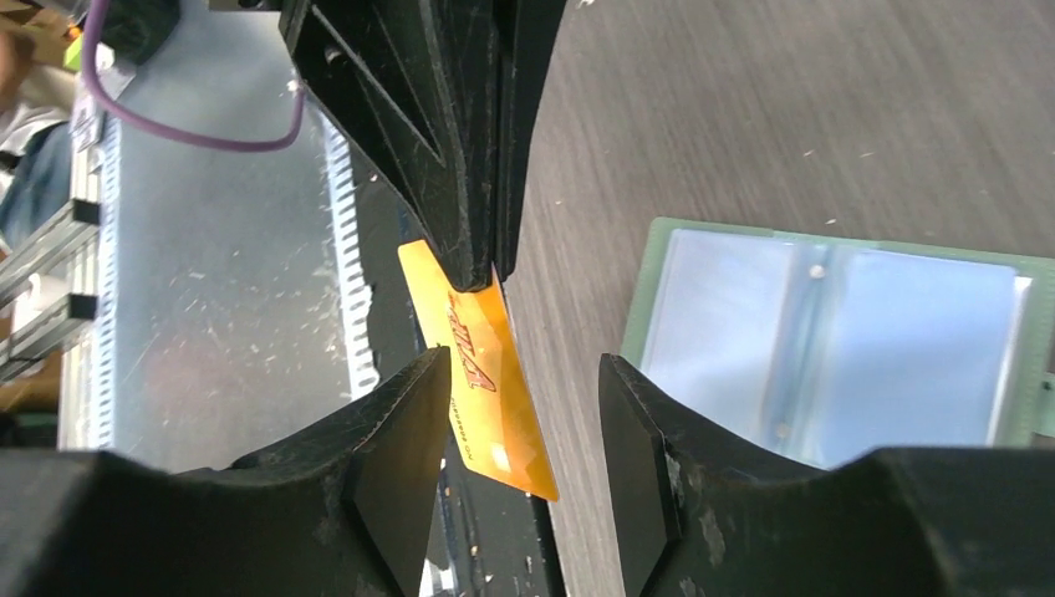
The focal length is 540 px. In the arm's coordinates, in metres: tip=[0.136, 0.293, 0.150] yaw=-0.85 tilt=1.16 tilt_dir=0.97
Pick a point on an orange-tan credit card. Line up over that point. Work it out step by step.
Orange-tan credit card: pixel (463, 317)
Where the gripper would land: (521, 361)
Offset right in the image ≈ -0.016 m
Offset up in the image ≈ 0.013 m
Image right, in the arm's axes = (cos(yaw), sin(yaw)) = (cos(-0.85), sin(-0.85)) = (0.660, -0.751)
Image up, in the arm's axes = (-sin(yaw), cos(yaw)) = (0.751, 0.660)
Move = offset right × image right + offset up × image up = -0.016 × (0.660, -0.751) + 0.013 × (0.751, 0.660) = (-0.001, 0.021) m
Target = tip + move = (0.136, 0.293) + (-0.001, 0.021) = (0.135, 0.314) m
Length of the move = √((-0.001)² + 0.021²) = 0.021 m
Lined up already (within 0.02 m)? 0.021 ≥ 0.02, so no
